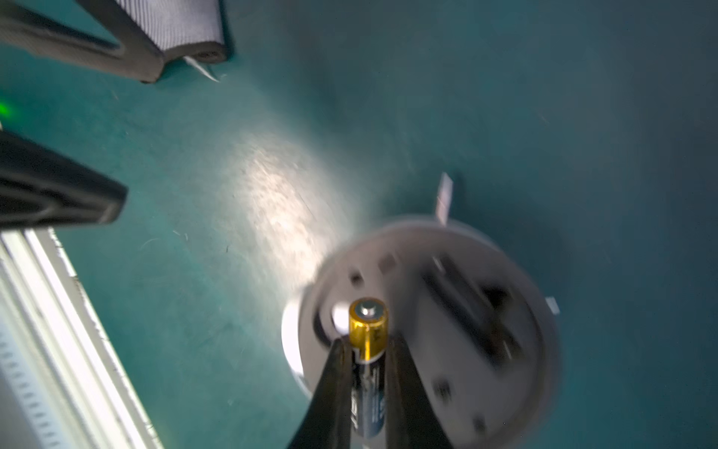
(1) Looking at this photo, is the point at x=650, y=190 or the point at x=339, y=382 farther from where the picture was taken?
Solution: That would be the point at x=650, y=190.
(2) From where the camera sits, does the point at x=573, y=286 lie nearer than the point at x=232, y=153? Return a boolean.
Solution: True
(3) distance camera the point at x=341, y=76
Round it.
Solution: I'd estimate 6 inches.
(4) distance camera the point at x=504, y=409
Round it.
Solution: Somewhere near 5 inches.
